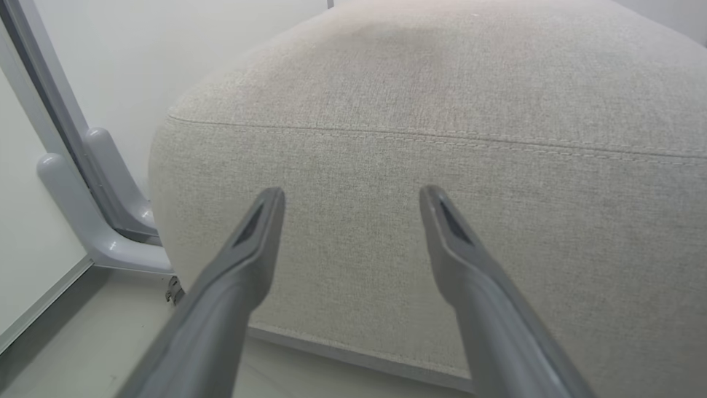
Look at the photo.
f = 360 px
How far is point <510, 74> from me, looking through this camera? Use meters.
roughly 0.250 meters
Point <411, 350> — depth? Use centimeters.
roughly 32.0 centimeters
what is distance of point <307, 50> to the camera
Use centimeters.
roughly 33.9 centimeters
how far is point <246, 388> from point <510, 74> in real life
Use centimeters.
roughly 45.4 centimeters
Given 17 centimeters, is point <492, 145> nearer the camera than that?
no
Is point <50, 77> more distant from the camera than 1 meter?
no
